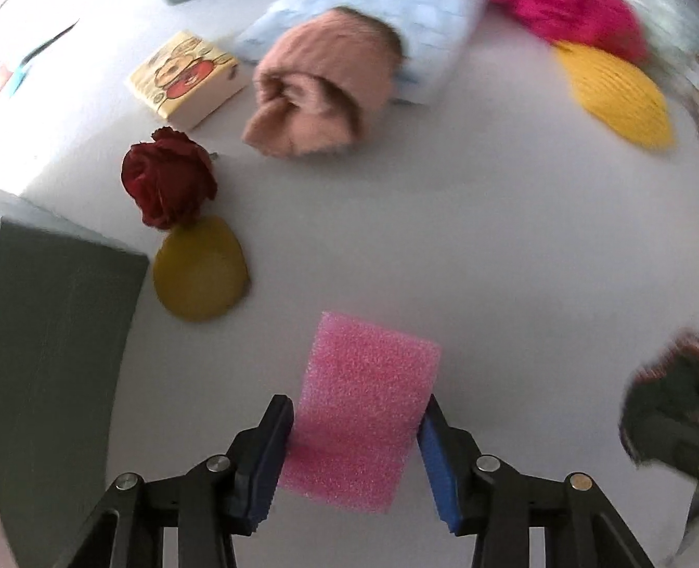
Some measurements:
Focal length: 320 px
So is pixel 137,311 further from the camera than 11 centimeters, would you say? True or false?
True

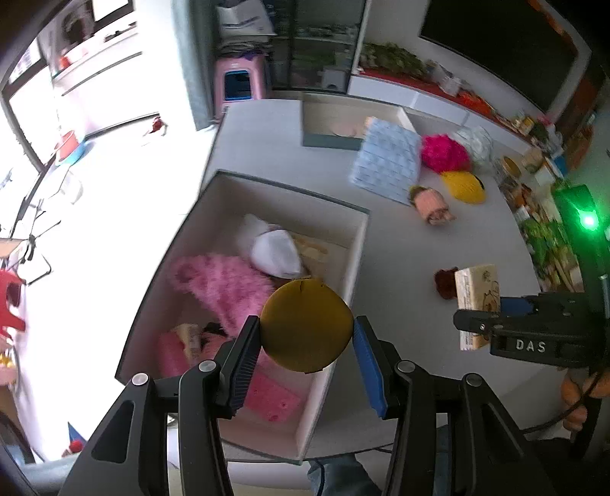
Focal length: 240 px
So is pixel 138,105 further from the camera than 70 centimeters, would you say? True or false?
True

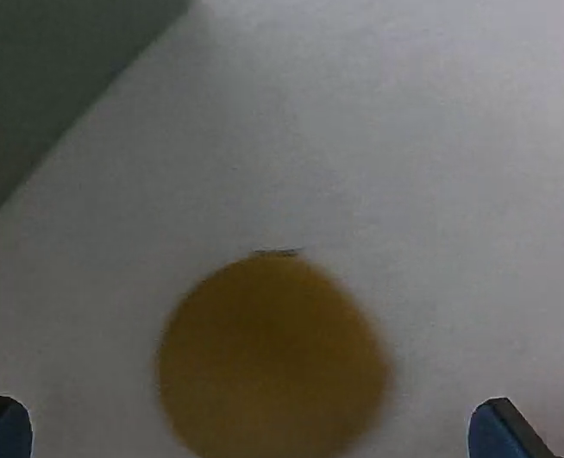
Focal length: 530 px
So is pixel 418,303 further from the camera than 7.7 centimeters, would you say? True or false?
True

